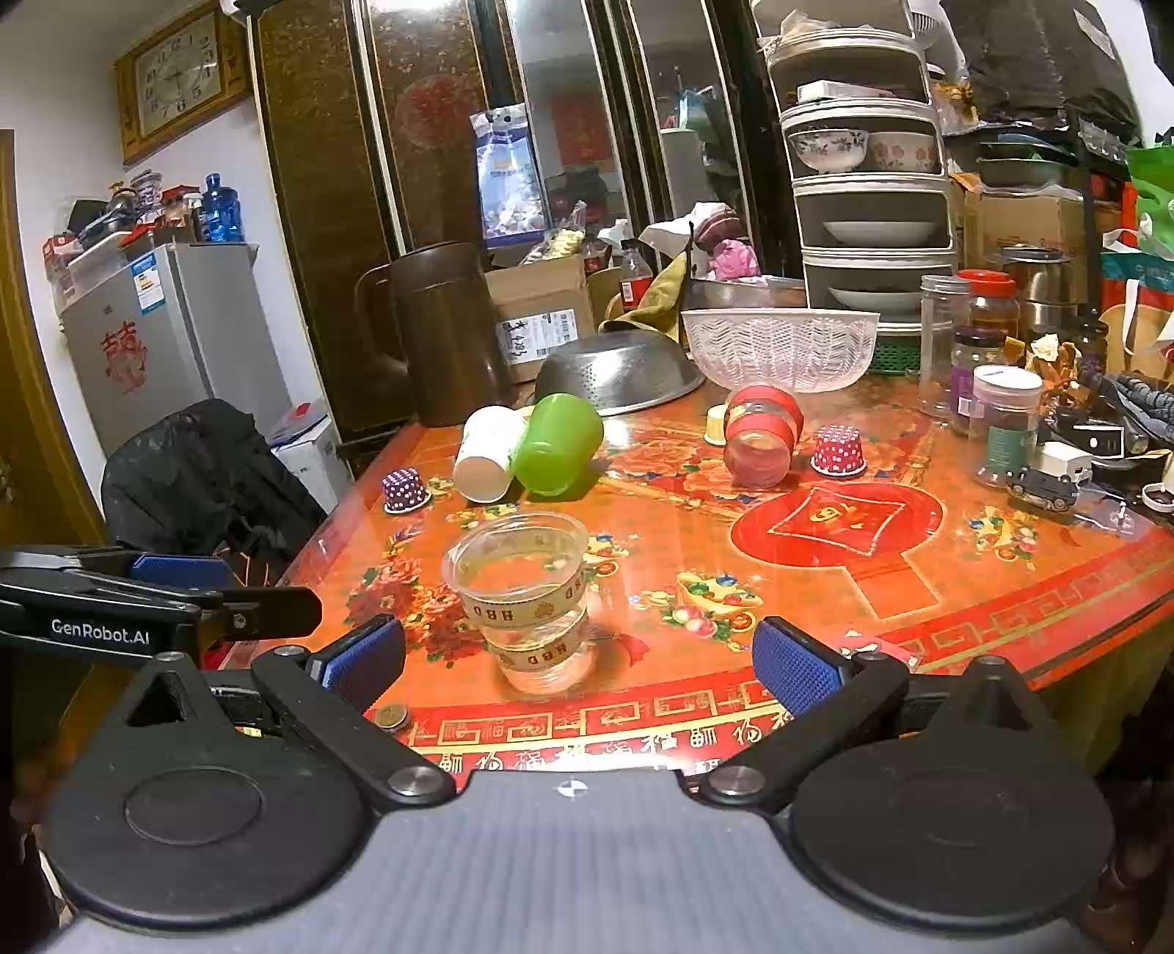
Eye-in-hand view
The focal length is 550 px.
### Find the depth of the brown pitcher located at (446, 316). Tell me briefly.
Roughly 719 millimetres.

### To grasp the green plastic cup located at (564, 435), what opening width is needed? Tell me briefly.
I'd estimate 62 millimetres.

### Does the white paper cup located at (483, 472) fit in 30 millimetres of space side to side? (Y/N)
N.

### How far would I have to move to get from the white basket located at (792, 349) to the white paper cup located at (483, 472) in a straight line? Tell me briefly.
Best guess: 326 millimetres.

